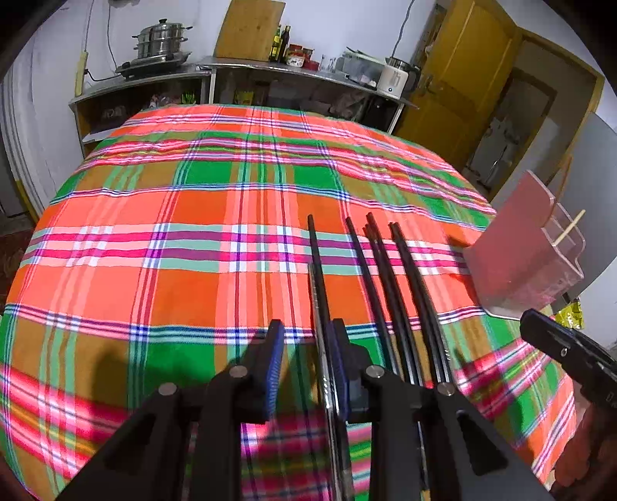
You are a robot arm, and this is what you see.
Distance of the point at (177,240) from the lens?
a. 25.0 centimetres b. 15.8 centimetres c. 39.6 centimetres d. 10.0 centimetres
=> b
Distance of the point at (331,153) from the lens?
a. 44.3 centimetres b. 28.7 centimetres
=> b
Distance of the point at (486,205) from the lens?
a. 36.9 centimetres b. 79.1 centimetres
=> a
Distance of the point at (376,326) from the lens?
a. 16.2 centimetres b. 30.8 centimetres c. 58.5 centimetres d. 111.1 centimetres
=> a
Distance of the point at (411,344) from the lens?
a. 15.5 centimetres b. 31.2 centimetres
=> a
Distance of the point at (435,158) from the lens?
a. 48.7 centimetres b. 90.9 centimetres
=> a
